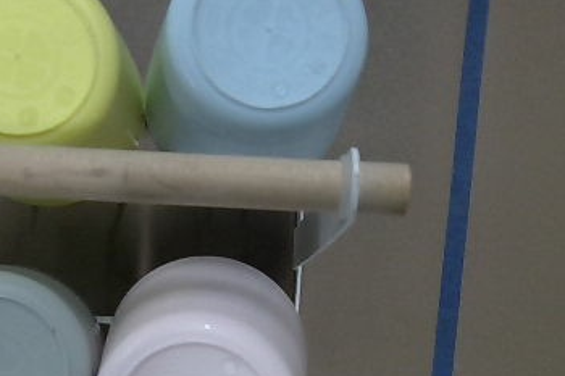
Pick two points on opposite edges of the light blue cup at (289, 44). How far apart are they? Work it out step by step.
Actual span ≈ 5.9 cm
Endpoints: (159, 38), (367, 49)
Apparent span = sqrt((367 - 159)^2 + (49 - 38)^2) = 208 px
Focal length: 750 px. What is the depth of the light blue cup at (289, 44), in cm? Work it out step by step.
Depth = focal length * actual span / apparent span = 750 * 5.9 / 208 = 21.3 cm
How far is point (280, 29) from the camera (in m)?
0.210
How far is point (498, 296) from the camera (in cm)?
36.2
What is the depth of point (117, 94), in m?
0.222
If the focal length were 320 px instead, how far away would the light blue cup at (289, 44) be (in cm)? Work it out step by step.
Depth = focal length * actual span / apparent span = 320 * 5.9 / 208 = 9.1 cm
